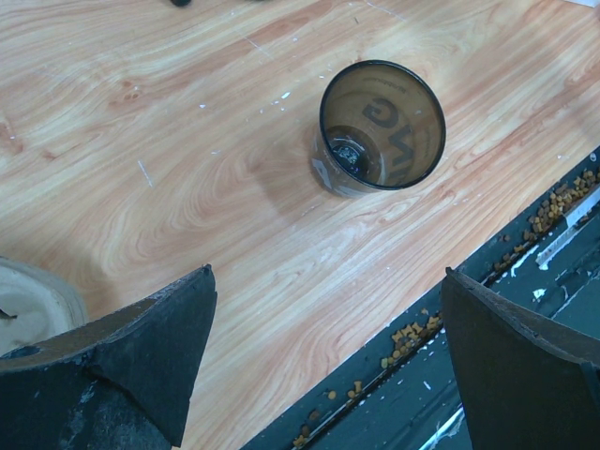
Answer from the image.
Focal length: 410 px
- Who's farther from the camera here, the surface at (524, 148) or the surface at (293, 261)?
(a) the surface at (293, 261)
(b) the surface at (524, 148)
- b
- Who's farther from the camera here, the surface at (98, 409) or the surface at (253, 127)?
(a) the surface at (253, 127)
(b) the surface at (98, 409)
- a
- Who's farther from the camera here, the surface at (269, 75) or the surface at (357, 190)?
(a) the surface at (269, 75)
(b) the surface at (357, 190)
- a
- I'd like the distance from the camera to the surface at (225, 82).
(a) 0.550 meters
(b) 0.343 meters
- b
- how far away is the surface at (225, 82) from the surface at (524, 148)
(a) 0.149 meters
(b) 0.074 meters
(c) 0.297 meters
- c
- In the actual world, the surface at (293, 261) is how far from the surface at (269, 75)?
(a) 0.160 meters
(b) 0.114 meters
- a
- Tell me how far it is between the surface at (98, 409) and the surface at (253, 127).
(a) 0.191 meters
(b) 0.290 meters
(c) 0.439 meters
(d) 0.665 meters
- b
